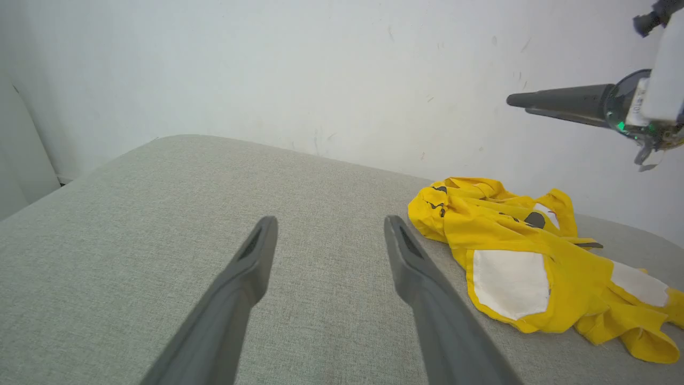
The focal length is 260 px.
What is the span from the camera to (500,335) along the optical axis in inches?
8.65

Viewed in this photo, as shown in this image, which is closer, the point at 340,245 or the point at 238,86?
the point at 340,245

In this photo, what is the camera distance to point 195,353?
2.13 inches

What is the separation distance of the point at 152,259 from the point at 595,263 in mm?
389

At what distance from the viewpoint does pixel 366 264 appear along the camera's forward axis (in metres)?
0.260

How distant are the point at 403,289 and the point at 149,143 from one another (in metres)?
0.544

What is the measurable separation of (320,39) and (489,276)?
0.516m

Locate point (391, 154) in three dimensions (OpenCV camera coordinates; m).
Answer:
(0.126, -0.077, 0.643)

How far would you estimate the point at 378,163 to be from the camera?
659mm

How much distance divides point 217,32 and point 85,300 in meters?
0.549

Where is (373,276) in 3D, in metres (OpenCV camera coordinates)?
(0.032, 0.085, 0.250)

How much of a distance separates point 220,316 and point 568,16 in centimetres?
70.0

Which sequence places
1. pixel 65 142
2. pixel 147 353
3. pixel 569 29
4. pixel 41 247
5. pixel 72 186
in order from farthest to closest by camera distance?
pixel 65 142, pixel 569 29, pixel 72 186, pixel 41 247, pixel 147 353

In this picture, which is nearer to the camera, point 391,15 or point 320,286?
point 320,286

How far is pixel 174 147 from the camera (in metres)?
0.449

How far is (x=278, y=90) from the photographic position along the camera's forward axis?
23.62 inches

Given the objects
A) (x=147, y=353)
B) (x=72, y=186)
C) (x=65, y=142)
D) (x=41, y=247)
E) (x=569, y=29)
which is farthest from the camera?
(x=65, y=142)

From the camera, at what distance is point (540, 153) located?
0.597m

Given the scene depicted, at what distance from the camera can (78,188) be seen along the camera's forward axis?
322 mm

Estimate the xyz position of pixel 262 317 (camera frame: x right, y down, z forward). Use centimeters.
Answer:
(-6.0, 10.2, 20.6)

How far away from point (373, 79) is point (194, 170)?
1.295 feet

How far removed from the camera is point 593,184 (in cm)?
61.7

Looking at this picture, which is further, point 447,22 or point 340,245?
point 447,22
